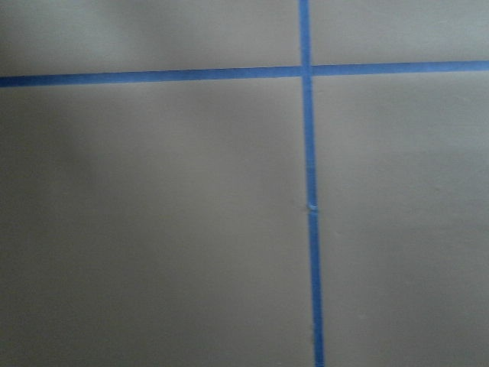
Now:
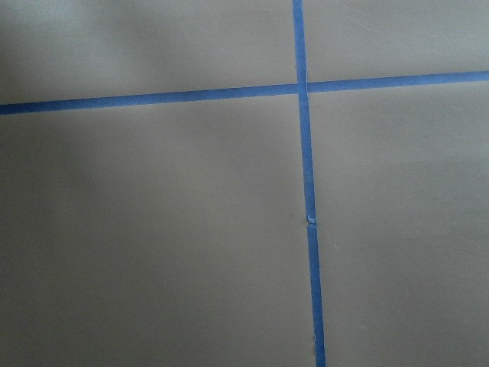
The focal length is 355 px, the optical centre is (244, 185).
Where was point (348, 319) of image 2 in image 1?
[345, 310]
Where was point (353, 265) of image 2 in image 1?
[353, 255]
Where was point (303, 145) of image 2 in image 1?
[306, 130]
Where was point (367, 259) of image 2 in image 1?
[367, 249]
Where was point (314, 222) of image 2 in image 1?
[315, 210]
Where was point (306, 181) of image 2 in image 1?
[308, 167]
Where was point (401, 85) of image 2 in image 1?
[407, 71]
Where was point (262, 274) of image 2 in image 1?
[259, 261]
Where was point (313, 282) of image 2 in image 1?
[312, 271]
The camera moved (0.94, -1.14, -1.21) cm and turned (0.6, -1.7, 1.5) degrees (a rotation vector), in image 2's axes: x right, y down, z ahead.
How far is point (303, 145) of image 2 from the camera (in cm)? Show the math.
In image 1: (306, 130)
Lens distortion: small
With the camera's turn undone = (306, 130) rotated by (-0.6, 1.7, -1.5) degrees = (315, 132)
Shift in y = 132 - 145 = -13 px
Pixels from centre = 132 - 185 = -53 px
Depth = (focal length × move down - pixels from centre × move ahead) / shift = (355 × (-1.14) - (-53) × (-1.21)) / (-13) = (-404.7 - 64.13) / (-13) = -468.83 / (-13) = 36.1 cm
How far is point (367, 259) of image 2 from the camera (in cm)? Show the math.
In image 1: (367, 249)
Lens distortion: small
With the camera's turn undone = (367, 249) rotated by (-0.6, 1.7, -1.5) degrees = (381, 250)
Shift in x = 381 - 367 = 14 px
Pixels from centre = 381 - 244 = 137 px
Depth = (focal length × move right - pixels from centre × move ahead) / shift = (355 × 0.94 - 137 × (-1.21)) / 14 = (333.7 - (-165.77)) / 14 = 499.47 / 14 = 35.7 cm
